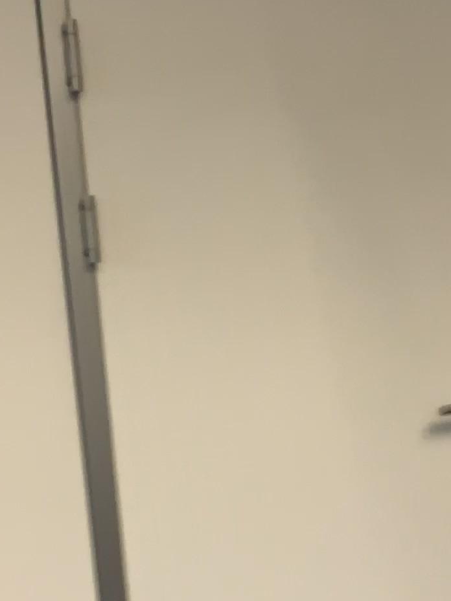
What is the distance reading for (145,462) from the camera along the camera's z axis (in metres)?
1.98

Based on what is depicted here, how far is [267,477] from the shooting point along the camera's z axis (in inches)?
83.5

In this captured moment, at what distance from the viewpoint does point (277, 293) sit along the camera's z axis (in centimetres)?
213

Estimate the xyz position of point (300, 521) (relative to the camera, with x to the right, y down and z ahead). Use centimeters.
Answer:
(16, 46, 216)

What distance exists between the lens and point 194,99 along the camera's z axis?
6.64 feet

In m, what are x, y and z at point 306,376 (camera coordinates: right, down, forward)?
(0.17, 0.16, 2.17)

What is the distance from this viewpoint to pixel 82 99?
1907 mm

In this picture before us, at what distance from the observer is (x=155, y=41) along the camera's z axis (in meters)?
1.98

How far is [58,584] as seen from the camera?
1.89m

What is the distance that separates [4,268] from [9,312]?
0.08m

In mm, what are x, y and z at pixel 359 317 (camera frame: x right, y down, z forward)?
(281, 38, 2231)

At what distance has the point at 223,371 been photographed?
207 centimetres

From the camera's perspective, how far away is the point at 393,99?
2261 mm
